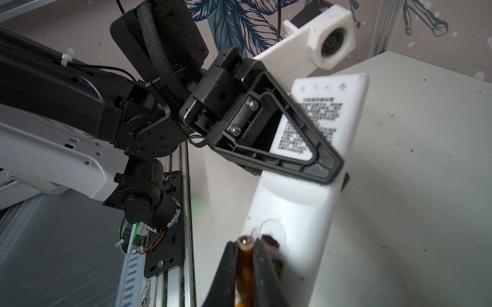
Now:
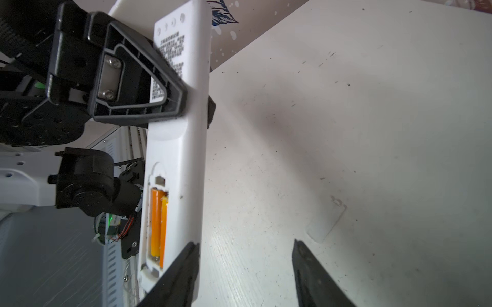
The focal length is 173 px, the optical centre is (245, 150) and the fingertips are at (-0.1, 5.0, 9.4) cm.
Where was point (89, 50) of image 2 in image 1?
[234, 88]
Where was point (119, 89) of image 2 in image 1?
[246, 129]
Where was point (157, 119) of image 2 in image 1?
[285, 174]
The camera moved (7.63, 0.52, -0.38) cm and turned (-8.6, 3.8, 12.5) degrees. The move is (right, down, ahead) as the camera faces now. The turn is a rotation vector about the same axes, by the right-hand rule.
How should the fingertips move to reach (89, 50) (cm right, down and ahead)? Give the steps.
Match in image 1: (234, 88)
Lens distortion: small
Without the rotation = (234, 88) rotated by (8.6, -3.8, -12.5) degrees = (204, 62)
Disparity in x = 204 - 89 = 115 px
Pixels from centre = 204 - 245 = -41 px
Depth = (focal length × move right - pixels from centre × move ahead) / disparity = (173 × 7.63 - (-41) × (-0.38)) / 115 = (1319.99 - 15.58) / 115 = 1304.41 / 115 = 11.3 cm
Right of the camera ≈ -10.2 cm
Down from the camera ≈ -6.2 cm
From the fingertips = (right, down, depth) - fingertips = (-10.2, -6.2, 11.3) - (-0.1, 5.0, 9.4) = (-10.1, -11.2, 1.9) cm
Would closing now pinch that exact spot? no
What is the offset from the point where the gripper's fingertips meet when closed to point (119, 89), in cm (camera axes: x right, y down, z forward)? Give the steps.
Match in image 1: (246, 129)
Lens distortion: small
Without the rotation = (246, 129) rotated by (8.6, -3.8, -12.5) degrees = (227, 104)
Disparity in x = 227 - 119 = 108 px
Pixels from centre = 227 - 245 = -18 px
Depth = (focal length × move right - pixels from centre × move ahead) / disparity = (173 × 7.63 - (-18) × (-0.38)) / 108 = (1319.99 - 6.84) / 108 = 1313.15 / 108 = 12.2 cm
Right of the camera ≈ -9.0 cm
Down from the camera ≈ -4.0 cm
From the fingertips = (right, down, depth) - fingertips = (-9.0, -4.0, 12.2) - (-0.1, 5.0, 9.4) = (-8.9, -9.0, 2.8) cm
Would closing now pinch that exact spot? no
